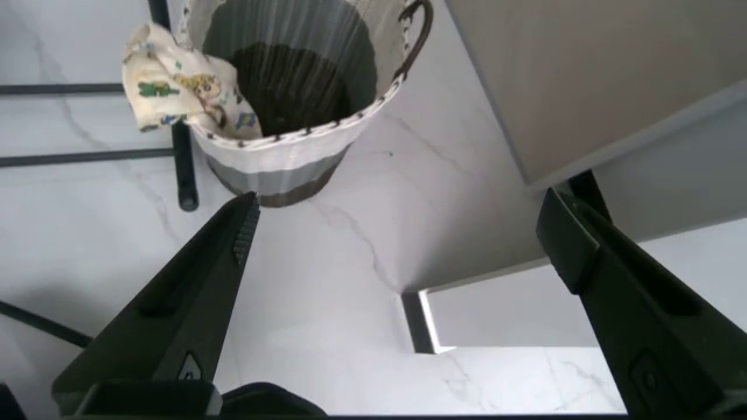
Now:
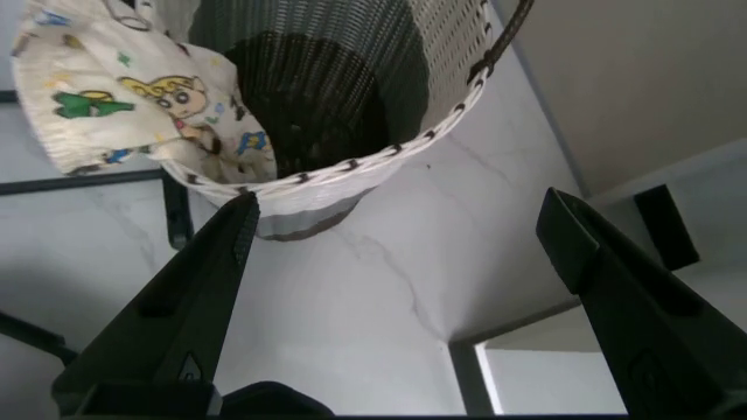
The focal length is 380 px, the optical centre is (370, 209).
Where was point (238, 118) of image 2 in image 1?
[238, 102]
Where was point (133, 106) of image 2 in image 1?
[179, 91]
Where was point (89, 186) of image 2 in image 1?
[116, 159]
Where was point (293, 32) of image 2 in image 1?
[279, 43]
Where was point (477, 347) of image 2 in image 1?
[421, 294]
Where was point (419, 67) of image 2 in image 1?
[372, 72]
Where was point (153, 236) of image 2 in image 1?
[166, 200]
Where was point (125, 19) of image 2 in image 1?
[181, 44]
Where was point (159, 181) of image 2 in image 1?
[172, 158]
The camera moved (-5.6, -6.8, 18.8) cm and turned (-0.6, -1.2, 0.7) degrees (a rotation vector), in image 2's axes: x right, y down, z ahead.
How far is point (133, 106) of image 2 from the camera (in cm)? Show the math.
In image 1: (179, 91)
Lens distortion: small
With the camera's turn undone = (179, 91) rotated by (0.6, 1.2, -0.7) degrees = (187, 90)
Disparity in x = 187 - 133 = 54 px
Pixels from centre = 187 - 370 = -183 px
Depth = (focal length · move right - pixels from centre · move ahead) / disparity = (380 · (-5.6) - (-183) · 18.8) / 54 = (-2128 - (-3440.4)) / 54 = 1312.4 / 54 = 24.3 cm
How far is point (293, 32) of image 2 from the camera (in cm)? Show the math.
In image 1: (279, 43)
Lens distortion: small
With the camera's turn undone = (279, 43) rotated by (0.6, 1.2, -0.7) degrees = (285, 40)
Disparity in x = 285 - 293 = -8 px, too small to triangulate
Estimated depth ≈ 68.1 cm
